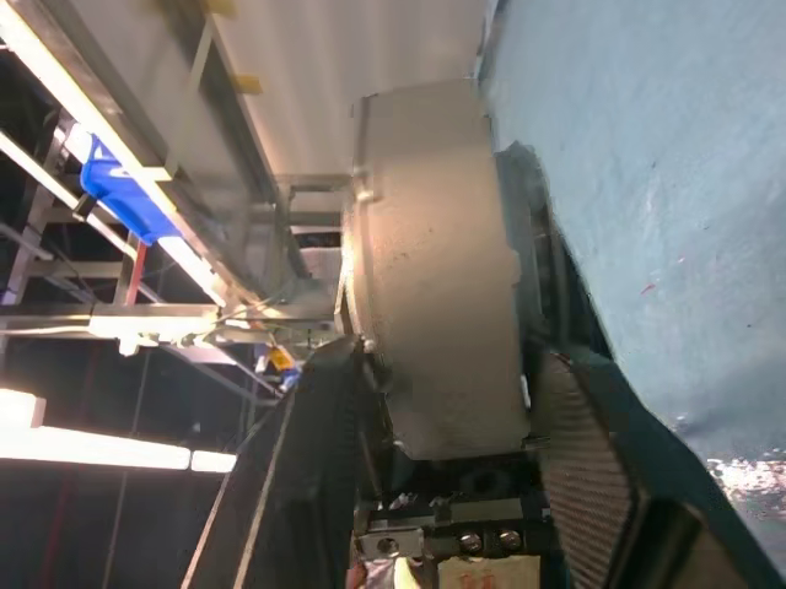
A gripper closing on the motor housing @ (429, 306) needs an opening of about 1.2 in.
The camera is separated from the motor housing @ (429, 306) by 3.4 in.
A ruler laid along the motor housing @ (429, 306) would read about 3.1 in.
